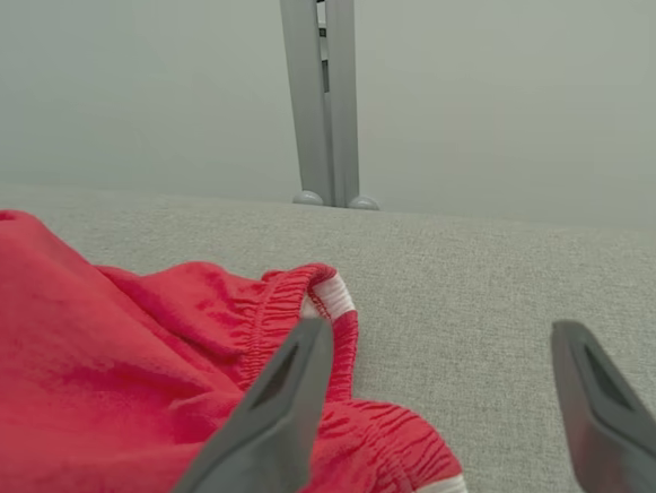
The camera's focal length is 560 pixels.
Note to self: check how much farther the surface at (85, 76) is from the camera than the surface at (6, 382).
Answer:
~0.511 m
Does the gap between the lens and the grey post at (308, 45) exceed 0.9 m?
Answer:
no
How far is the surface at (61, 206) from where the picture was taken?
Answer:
~0.418 m
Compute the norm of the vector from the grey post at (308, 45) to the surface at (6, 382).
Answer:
~0.517 m
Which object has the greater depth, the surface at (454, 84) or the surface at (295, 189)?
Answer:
the surface at (295, 189)
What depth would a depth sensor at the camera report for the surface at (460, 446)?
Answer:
~0.206 m
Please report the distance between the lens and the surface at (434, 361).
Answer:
~0.248 m
